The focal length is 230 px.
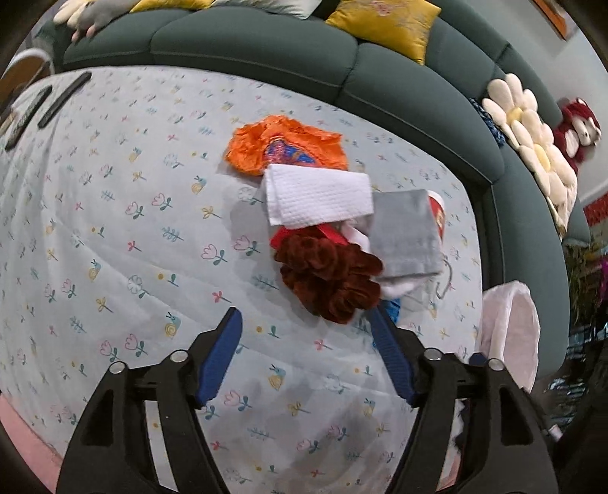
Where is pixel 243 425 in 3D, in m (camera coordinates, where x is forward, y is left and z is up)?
(0.150, 0.052, -0.150)

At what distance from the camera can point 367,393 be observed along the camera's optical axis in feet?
0.617

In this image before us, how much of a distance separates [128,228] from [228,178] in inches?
4.55

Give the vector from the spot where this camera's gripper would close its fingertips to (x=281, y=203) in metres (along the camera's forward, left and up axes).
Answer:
(0.047, 0.018, 0.068)

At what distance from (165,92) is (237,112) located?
0.423ft

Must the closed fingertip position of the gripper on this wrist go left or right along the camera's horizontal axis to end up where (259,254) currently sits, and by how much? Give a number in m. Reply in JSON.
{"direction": "left", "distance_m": 0.040}

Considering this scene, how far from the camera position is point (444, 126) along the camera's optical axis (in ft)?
1.940

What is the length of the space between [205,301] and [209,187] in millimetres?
111

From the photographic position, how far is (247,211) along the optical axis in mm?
219

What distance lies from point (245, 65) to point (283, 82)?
0.135 m

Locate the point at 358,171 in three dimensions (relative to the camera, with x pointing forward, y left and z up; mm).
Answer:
(279, -68, 95)

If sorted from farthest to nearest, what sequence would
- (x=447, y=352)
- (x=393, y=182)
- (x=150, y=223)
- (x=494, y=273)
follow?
(x=494, y=273), (x=393, y=182), (x=447, y=352), (x=150, y=223)

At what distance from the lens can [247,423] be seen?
0.152 m

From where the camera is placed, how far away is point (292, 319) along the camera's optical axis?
0.645 ft

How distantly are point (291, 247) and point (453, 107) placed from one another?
86.4cm

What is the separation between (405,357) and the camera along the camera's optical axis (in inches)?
3.03

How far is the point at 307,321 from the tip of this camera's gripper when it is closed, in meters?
0.076

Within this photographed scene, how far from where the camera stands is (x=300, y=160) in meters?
0.247

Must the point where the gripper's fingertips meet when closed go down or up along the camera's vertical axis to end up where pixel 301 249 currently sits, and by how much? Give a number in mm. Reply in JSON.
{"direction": "up", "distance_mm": 33}

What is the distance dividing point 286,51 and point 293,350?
28.89 inches

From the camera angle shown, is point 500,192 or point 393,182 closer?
point 393,182

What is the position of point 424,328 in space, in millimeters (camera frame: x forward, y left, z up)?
(229, -135, -92)

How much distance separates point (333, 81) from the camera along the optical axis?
0.566 m

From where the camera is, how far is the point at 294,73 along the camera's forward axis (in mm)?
552

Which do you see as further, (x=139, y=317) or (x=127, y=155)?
(x=127, y=155)

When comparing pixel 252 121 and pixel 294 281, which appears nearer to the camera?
pixel 294 281

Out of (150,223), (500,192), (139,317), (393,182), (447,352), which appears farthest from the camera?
(500,192)
